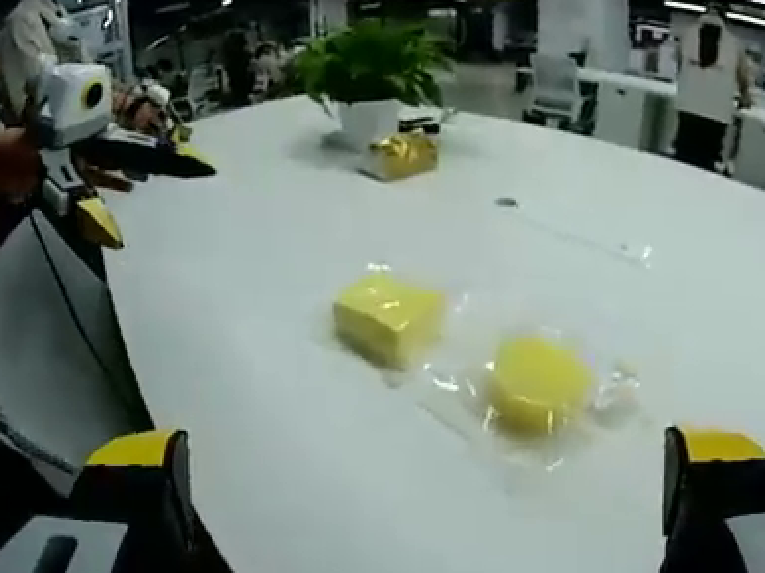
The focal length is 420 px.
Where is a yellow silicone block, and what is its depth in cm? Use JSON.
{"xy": [388, 319], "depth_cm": 37.1}
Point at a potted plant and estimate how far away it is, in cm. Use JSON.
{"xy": [374, 66], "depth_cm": 84.6}
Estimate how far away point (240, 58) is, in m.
4.64
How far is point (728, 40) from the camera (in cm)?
178.8
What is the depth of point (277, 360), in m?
0.38
